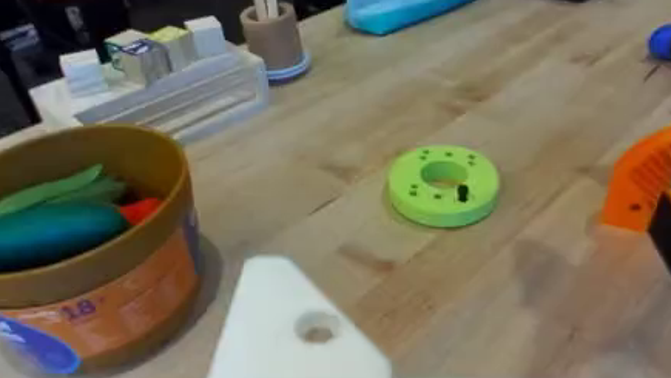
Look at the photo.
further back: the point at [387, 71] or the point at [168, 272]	the point at [387, 71]
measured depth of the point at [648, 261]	14.8 inches
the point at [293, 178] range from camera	19.2 inches
